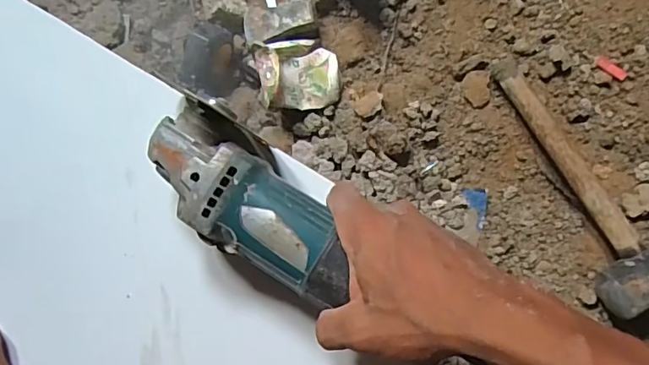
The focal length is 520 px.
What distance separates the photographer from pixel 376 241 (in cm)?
30.9

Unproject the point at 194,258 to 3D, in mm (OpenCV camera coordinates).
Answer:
(-103, 61, 416)

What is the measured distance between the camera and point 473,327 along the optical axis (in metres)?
0.267

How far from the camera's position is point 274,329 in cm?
41.8

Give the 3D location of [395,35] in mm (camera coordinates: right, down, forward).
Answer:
(78, -163, 579)

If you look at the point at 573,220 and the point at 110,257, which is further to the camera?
the point at 573,220

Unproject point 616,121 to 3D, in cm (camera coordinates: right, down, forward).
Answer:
(30.9, -6.5, 55.3)

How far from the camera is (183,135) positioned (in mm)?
356

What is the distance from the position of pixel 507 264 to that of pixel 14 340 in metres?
0.472

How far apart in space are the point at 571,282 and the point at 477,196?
0.132 meters

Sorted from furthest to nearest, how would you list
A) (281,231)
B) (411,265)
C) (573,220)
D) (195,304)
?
(573,220) > (195,304) > (281,231) > (411,265)

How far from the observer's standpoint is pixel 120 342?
0.426 metres

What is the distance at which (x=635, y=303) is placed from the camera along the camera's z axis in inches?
19.41

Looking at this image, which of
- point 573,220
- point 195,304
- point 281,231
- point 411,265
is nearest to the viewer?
point 411,265

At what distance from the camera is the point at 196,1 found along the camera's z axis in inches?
23.98

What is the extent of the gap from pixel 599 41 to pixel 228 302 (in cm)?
46.6

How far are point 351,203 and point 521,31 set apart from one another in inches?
13.81

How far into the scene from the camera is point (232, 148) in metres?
0.351

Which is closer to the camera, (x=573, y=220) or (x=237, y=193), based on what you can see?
(x=237, y=193)

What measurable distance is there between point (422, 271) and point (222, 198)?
13.7 centimetres

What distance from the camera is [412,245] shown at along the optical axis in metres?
0.303

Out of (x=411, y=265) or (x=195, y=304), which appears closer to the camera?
(x=411, y=265)

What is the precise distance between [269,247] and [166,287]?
126mm
